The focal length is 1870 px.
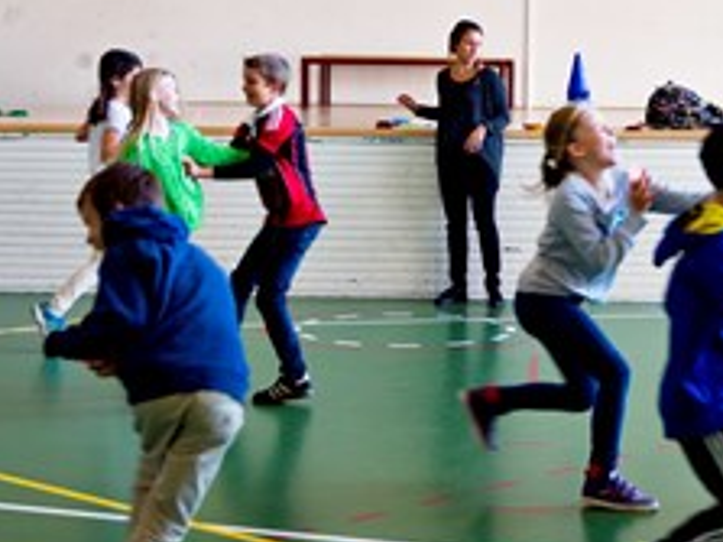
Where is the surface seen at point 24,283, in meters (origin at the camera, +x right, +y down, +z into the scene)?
(-2.26, 0.08, 12.96)

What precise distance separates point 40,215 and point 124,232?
337 inches

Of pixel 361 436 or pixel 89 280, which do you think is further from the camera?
pixel 89 280

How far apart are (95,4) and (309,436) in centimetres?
1113

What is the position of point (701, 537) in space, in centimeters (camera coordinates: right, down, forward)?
(86, 68, 470)

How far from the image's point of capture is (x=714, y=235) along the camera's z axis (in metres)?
4.63

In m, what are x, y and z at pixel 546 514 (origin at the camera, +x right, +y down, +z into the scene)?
(0.62, 0.82, 6.31)

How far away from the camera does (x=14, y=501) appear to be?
6.60 metres

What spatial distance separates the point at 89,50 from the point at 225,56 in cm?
131

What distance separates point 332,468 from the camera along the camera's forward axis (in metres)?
7.09

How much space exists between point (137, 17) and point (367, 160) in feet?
20.0

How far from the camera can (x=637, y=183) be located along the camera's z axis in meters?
5.77

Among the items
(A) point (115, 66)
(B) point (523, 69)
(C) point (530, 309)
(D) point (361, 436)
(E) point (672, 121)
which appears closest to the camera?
(C) point (530, 309)

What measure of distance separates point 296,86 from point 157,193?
13.5m

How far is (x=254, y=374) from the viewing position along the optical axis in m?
9.32

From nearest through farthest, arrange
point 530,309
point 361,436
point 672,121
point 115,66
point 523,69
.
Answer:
point 530,309
point 361,436
point 115,66
point 672,121
point 523,69

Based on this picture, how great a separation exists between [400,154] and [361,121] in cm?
140

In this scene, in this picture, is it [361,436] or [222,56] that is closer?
[361,436]

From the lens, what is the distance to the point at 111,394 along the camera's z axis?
8.72 metres

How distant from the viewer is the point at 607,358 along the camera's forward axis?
618cm

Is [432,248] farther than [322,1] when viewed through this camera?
No

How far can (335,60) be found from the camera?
58.2 ft

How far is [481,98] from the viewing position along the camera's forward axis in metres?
12.2
